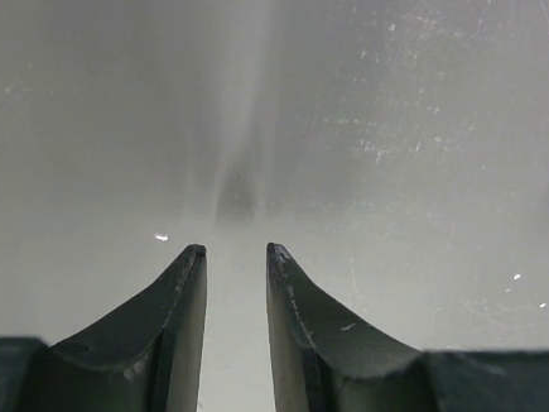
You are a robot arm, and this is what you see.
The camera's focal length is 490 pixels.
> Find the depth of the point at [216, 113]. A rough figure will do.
14 cm
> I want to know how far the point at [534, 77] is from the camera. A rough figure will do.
15 cm
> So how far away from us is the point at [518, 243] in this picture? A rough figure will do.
18 cm
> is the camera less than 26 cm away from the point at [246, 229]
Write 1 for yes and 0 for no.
1
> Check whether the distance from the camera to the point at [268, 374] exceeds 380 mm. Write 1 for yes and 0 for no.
0
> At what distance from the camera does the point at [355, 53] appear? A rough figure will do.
14 cm
